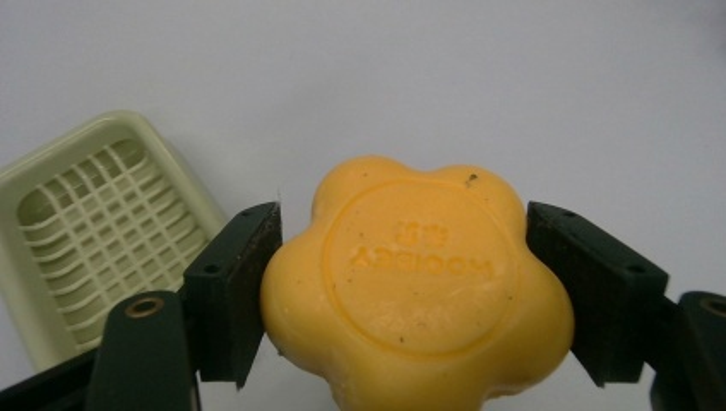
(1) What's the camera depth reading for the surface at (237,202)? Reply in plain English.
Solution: The surface at (237,202) sits about 199 millimeters away.
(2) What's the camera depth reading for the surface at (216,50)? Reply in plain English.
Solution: Estimated at 244 millimeters.
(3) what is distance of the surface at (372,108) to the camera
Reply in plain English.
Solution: That's 223 millimeters.
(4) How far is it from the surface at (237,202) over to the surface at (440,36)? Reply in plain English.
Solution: ~169 millimeters
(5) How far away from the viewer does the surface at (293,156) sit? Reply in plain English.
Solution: About 210 millimeters.
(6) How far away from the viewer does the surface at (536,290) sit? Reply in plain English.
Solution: Approximately 69 millimeters.
